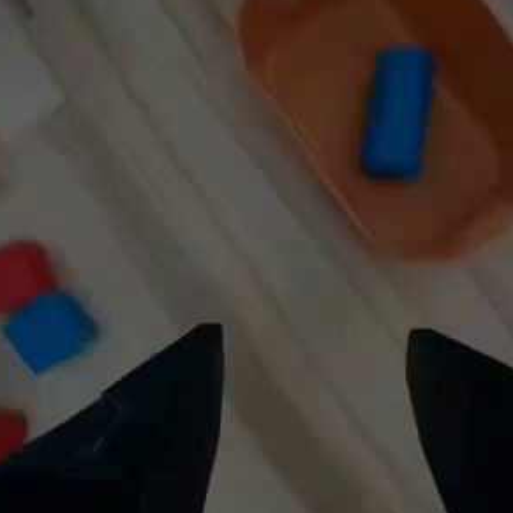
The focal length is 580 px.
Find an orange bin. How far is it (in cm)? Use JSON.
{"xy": [510, 152], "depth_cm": 29.4}
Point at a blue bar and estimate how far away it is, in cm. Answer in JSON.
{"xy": [397, 110], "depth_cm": 28.7}
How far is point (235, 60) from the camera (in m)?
0.319
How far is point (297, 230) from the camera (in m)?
0.311
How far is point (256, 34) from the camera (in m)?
0.283
